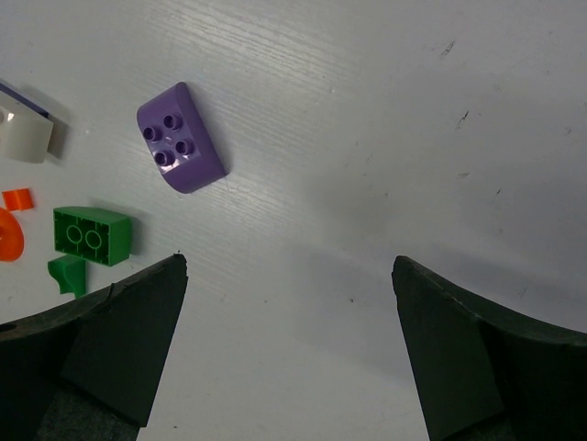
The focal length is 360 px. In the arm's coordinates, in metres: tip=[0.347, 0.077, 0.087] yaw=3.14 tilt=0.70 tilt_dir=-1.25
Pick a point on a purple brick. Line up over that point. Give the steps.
Purple brick: at (178, 138)
Spot straight below the gripper: (325, 222)
Gap right in the picture ≈ -0.084 m
Gap up in the picture ≈ 0.052 m
Picture right, in the arm's axes = (cos(yaw), sin(yaw)) = (cos(3.14), sin(3.14)) = (-1.000, 0.002)
Picture up, in the arm's axes = (-sin(yaw), cos(yaw)) = (-0.002, -1.000)
Move = gap right × picture right + gap up × picture up = -0.084 × (-1.000, 0.002) + 0.052 × (-0.002, -1.000) = (0.084, -0.052) m
Target = tip + move = (0.347, 0.077) + (0.084, -0.052) = (0.431, 0.025) m
Distance to move = √(0.084² + (-0.052)²) = 0.099 m
Lined up before the move (within 0.02 m)? 0.099 ≥ 0.02, so no
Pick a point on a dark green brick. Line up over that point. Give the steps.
Dark green brick: at (90, 233)
Spot straight below the gripper: (325, 222)
Gap right in the picture ≈ -0.159 m
Gap up in the picture ≈ -0.011 m
Picture right, in the arm's axes = (cos(yaw), sin(yaw)) = (cos(3.14), sin(3.14)) = (-1.000, 0.002)
Picture up, in the arm's axes = (-sin(yaw), cos(yaw)) = (-0.002, -1.000)
Move = gap right × picture right + gap up × picture up = -0.159 × (-1.000, 0.002) + (-0.011) × (-0.002, -1.000) = (0.159, 0.011) m
Target = tip + move = (0.347, 0.077) + (0.159, 0.011) = (0.506, 0.088) m
Distance to move = √(0.159² + 0.011²) = 0.159 m
Lined up before the move (within 0.02 m)? 0.159 ≥ 0.02, so no
